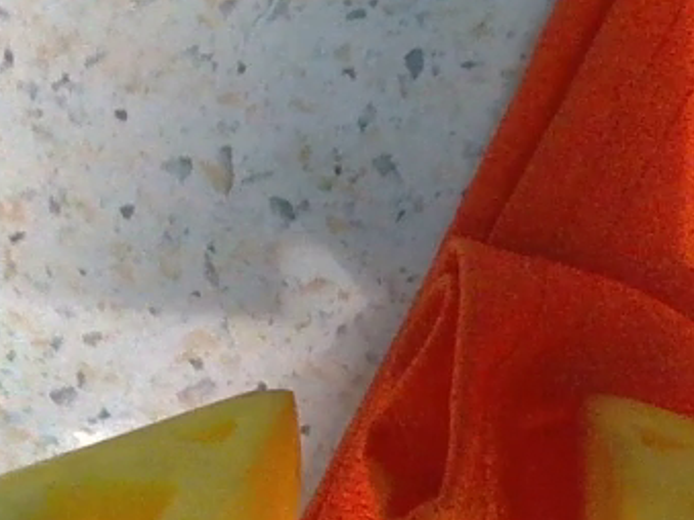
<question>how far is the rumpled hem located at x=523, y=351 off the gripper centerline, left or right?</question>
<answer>right: 1.0 centimeters</answer>
